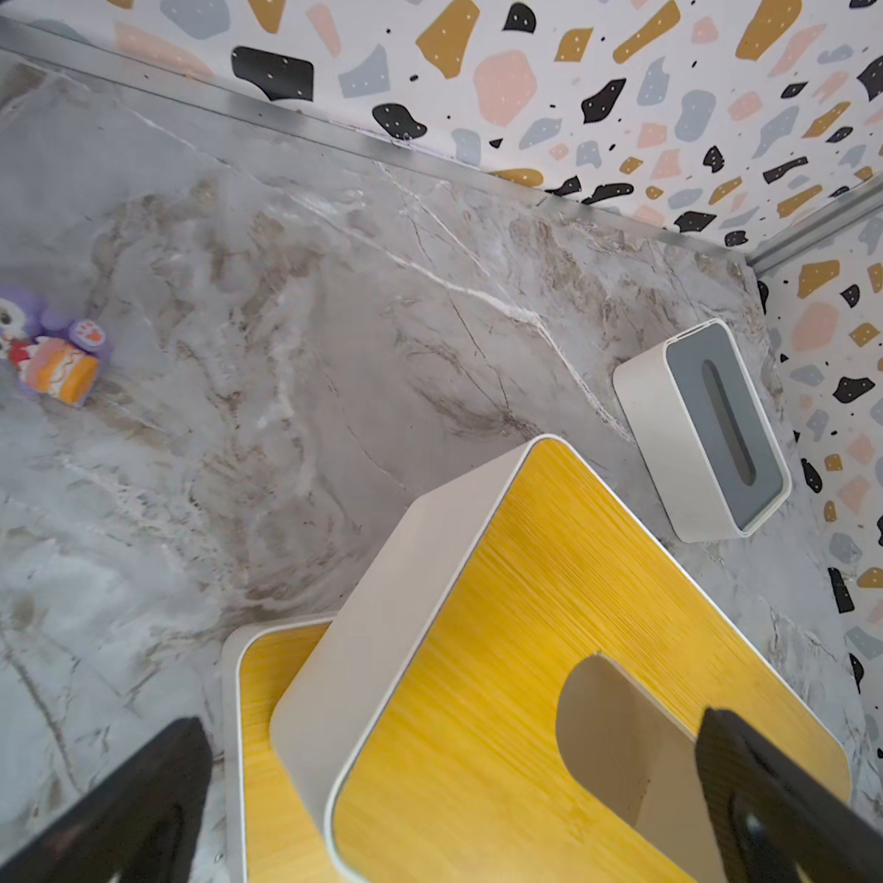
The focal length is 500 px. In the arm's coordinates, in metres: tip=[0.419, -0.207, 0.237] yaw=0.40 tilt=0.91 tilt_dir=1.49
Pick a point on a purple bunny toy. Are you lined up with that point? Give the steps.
Purple bunny toy: pixel (56, 347)
Where the gripper would land if it went straight down: (389, 715)
Error right in the picture ≈ -0.110 m
Error up in the picture ≈ 0.137 m
Picture right, in the arm's axes = (cos(yaw), sin(yaw)) = (cos(0.40), sin(0.40)) = (0.921, 0.389)
Picture up, in the arm's axes = (-sin(yaw), cos(yaw)) = (-0.389, 0.921)
Move = error right × picture right + error up × picture up = -0.110 × (0.921, 0.389) + 0.137 × (-0.389, 0.921) = (-0.155, 0.083) m
Goal = tip + move = (0.419, -0.207) + (-0.155, 0.083) = (0.264, -0.124) m
Distance to move = √((-0.155)² + 0.083²) = 0.176 m
Lined up (within 0.02 m)? 0.176 ≥ 0.02, so no
